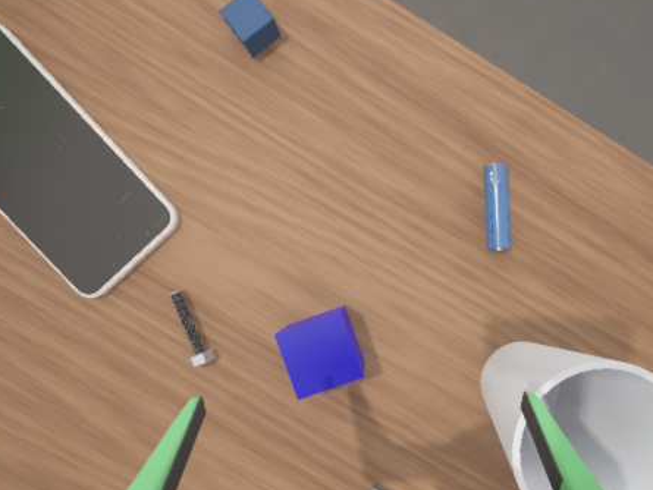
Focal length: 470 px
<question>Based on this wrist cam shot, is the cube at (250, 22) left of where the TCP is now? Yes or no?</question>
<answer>yes</answer>
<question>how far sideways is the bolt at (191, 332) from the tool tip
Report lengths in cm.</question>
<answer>left by 10.5 centimetres</answer>
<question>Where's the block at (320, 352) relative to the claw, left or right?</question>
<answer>left</answer>
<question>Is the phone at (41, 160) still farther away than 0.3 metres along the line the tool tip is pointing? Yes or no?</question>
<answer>no</answer>
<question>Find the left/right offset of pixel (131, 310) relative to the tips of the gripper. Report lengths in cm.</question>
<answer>left by 14.4 centimetres</answer>
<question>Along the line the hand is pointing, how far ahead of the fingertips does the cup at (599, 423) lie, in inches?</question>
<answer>2.4 inches</answer>
